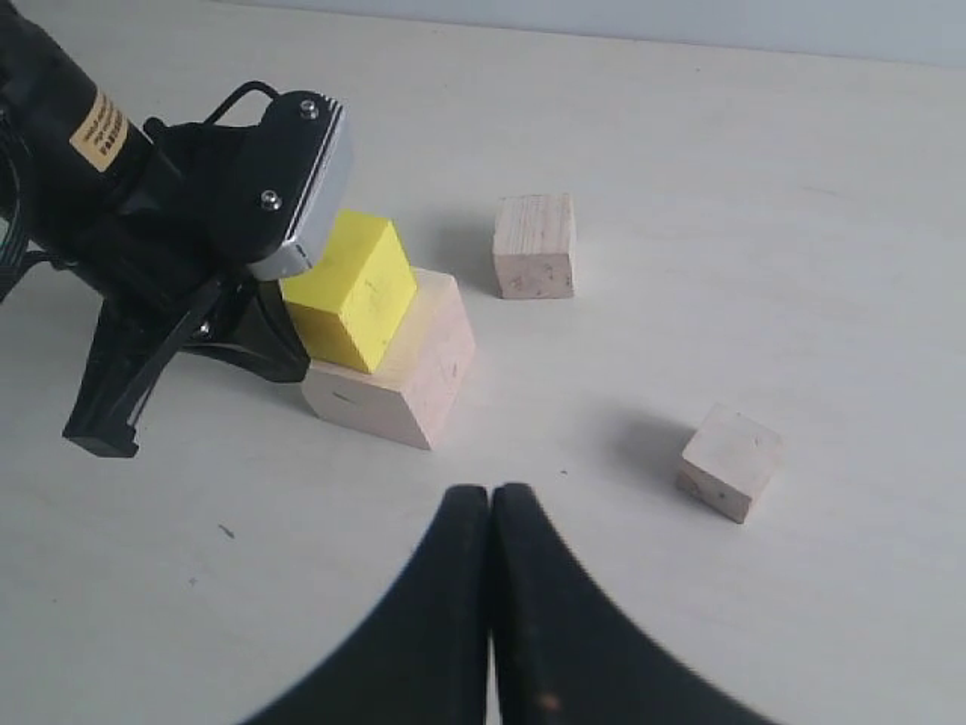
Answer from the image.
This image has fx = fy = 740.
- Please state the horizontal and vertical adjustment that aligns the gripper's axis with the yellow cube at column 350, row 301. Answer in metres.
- left by 0.061 metres / down by 0.037 metres
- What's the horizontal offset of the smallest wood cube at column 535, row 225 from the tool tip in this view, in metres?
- right by 0.038 metres
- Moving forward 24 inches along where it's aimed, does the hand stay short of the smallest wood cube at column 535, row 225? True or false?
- false
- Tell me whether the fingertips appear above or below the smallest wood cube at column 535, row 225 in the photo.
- below
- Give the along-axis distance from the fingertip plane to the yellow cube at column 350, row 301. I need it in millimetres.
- 241 millimetres
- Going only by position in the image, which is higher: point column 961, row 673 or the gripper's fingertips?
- the gripper's fingertips
